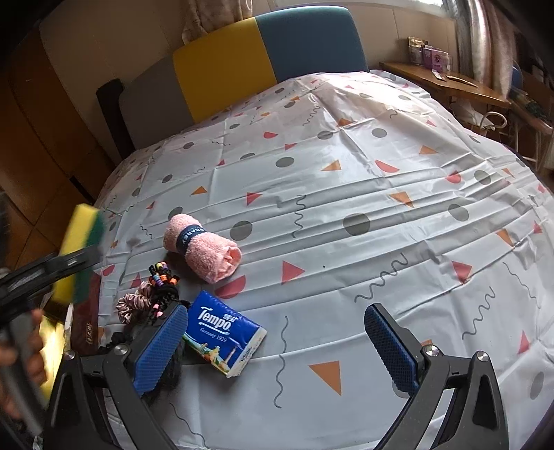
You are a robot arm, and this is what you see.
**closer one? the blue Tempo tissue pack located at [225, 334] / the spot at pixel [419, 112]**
blue Tempo tissue pack located at [225, 334]

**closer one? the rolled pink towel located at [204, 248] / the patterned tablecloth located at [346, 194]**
rolled pink towel

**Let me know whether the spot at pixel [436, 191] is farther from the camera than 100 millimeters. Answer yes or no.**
Yes.

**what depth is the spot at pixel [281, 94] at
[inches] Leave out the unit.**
20

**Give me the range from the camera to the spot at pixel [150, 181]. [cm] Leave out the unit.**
46

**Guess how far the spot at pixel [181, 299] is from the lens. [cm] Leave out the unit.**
23

